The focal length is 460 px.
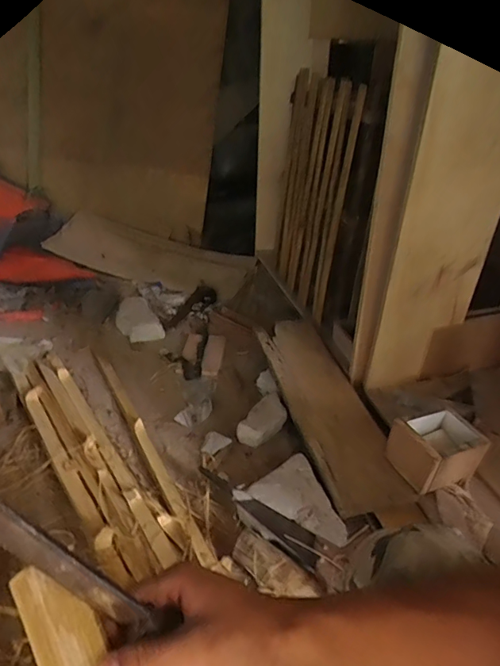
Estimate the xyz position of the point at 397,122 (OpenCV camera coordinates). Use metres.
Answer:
(0.282, -0.404, 0.885)

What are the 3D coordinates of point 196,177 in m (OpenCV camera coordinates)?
(-0.236, -0.683, 2.034)

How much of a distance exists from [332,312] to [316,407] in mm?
344

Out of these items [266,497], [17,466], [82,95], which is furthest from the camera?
[82,95]

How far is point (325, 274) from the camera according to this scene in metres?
1.39

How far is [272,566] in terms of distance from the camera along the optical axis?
0.82 metres

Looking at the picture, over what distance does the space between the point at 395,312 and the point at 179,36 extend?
4.547ft

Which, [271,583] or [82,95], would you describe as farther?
[82,95]

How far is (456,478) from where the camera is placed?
0.95 meters

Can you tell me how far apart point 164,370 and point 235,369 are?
210 millimetres

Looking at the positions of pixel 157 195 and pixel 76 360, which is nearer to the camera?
pixel 76 360

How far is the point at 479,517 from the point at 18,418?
3.638ft

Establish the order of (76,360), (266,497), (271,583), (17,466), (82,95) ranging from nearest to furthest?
(271,583) < (266,497) < (17,466) < (76,360) < (82,95)

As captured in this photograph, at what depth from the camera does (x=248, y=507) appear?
3.046 ft

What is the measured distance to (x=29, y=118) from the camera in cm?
199.7

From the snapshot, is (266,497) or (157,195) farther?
(157,195)

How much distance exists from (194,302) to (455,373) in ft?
2.87

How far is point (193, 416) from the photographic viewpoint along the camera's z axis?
119.9 centimetres

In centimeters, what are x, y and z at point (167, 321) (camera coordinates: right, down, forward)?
(-29.4, -4.1, 163.7)

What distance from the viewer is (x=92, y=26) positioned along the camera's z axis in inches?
71.68

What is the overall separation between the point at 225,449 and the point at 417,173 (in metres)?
0.73

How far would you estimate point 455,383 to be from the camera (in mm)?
1216

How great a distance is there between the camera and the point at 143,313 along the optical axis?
59.77 inches
